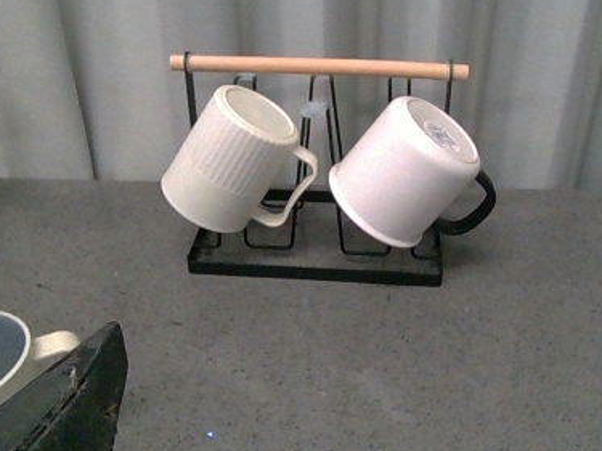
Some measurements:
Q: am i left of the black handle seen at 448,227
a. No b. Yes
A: b
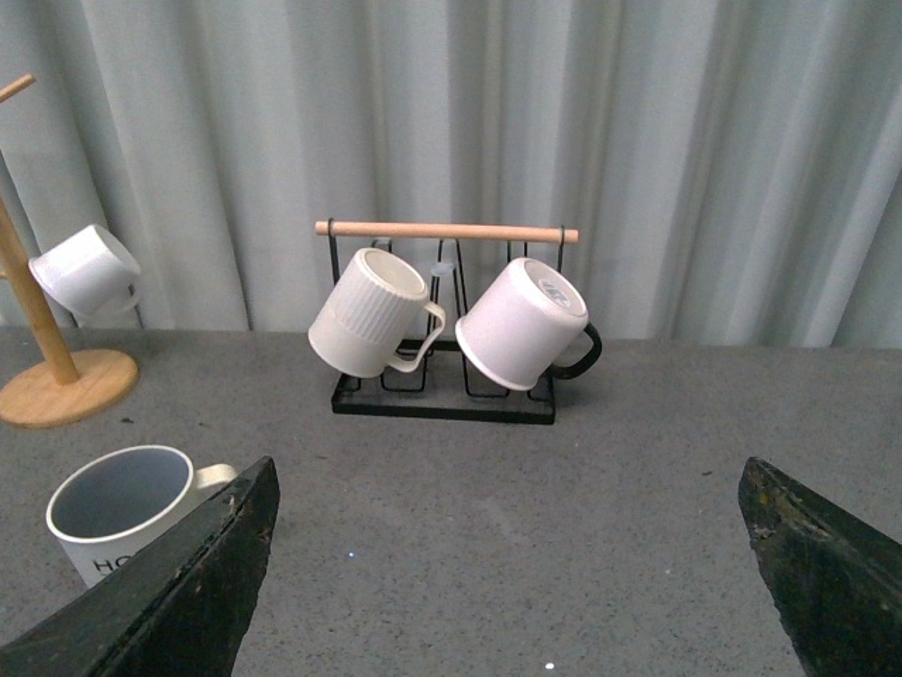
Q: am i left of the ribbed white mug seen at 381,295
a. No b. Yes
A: a
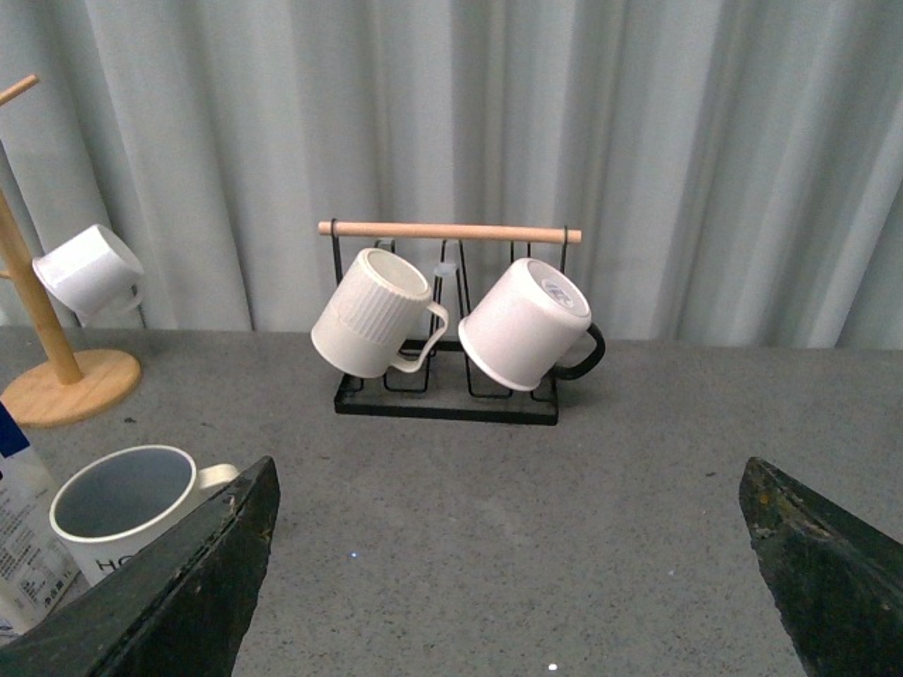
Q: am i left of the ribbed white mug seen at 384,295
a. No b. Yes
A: a
